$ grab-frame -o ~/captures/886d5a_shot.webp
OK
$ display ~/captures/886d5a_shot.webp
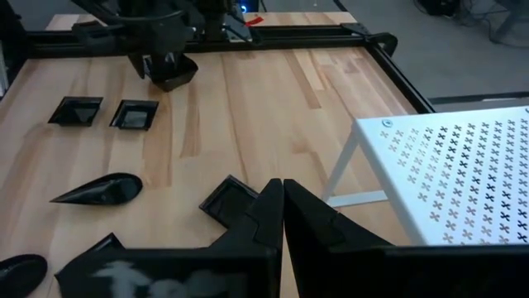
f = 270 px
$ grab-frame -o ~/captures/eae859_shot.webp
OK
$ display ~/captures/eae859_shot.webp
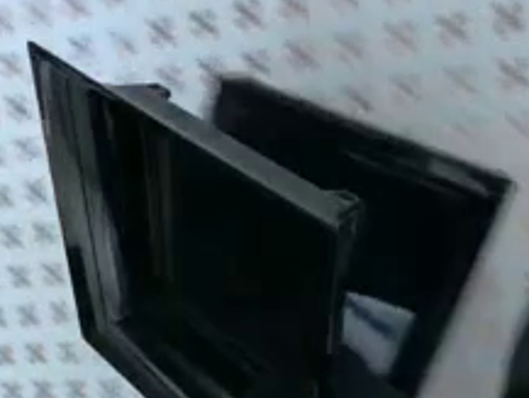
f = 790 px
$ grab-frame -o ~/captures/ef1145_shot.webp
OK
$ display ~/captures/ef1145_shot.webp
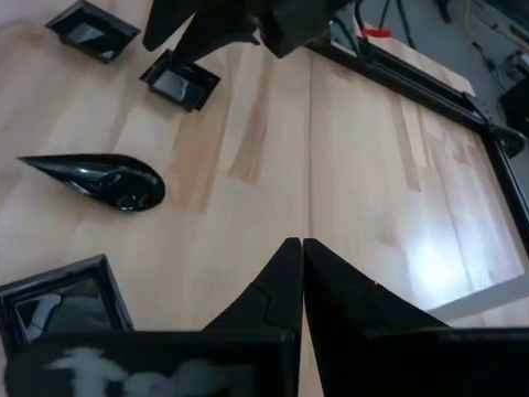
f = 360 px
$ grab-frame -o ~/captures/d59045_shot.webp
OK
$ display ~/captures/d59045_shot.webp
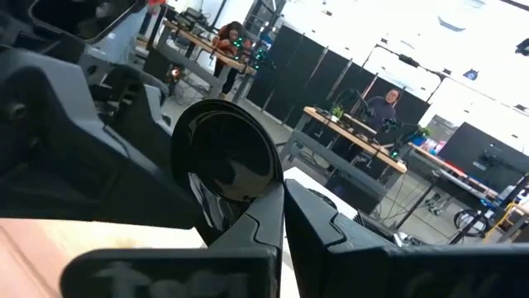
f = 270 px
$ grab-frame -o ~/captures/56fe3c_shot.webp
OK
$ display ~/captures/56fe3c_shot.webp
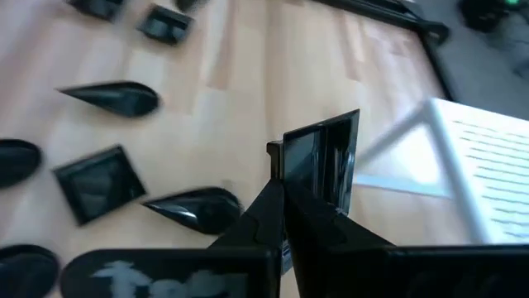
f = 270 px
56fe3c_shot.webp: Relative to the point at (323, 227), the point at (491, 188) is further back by 123 mm.
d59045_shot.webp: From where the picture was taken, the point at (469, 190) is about 2727 mm away.
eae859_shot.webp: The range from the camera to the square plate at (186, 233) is 129 mm.
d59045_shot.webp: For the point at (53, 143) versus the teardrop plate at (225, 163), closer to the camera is the point at (53, 143).
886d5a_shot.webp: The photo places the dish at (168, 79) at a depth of 476 mm.
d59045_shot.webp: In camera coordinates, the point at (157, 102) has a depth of 166 mm.
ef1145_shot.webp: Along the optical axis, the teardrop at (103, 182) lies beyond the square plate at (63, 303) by 45 mm.
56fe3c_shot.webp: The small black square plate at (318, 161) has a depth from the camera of 130 mm.
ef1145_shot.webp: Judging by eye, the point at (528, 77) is 3031 mm from the camera.
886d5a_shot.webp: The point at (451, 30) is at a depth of 2677 mm.
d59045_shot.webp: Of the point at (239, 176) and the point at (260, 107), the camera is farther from the point at (260, 107).
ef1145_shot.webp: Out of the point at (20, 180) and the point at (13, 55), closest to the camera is the point at (20, 180).
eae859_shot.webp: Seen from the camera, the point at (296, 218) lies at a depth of 107 mm.
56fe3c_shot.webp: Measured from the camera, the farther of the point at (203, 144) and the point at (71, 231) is the point at (203, 144).
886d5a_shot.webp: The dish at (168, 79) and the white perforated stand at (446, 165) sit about 430 mm from each other.
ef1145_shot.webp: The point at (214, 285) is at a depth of 275 mm.
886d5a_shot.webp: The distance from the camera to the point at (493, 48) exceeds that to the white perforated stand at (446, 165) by 2275 mm.
